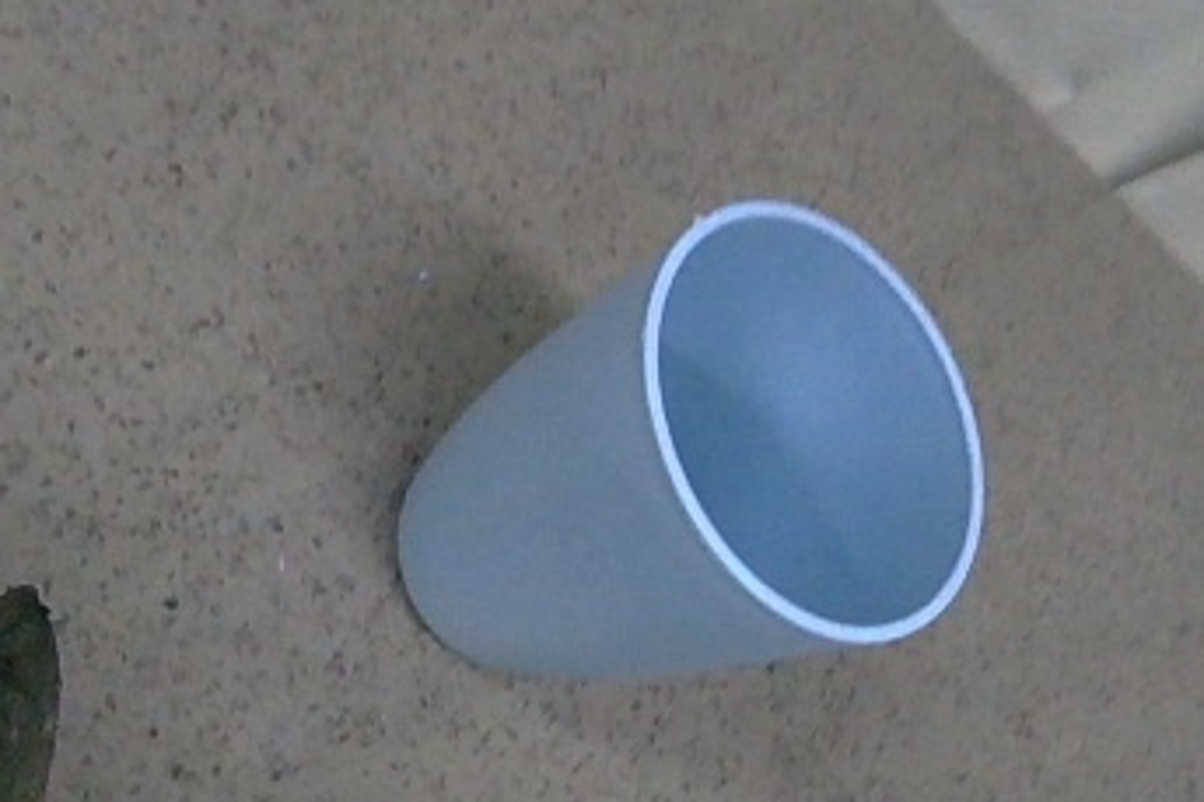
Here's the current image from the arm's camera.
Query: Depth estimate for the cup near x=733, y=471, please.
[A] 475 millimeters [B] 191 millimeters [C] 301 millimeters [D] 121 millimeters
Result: C
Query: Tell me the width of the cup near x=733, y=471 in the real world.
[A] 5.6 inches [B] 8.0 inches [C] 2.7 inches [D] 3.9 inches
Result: C
